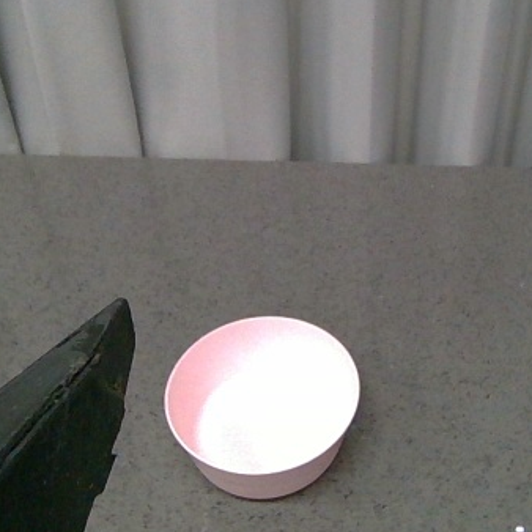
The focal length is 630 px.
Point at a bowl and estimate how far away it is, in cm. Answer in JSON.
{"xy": [265, 391], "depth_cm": 44.4}
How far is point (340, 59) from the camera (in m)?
0.681
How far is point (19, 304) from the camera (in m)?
0.519
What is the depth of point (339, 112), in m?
0.715
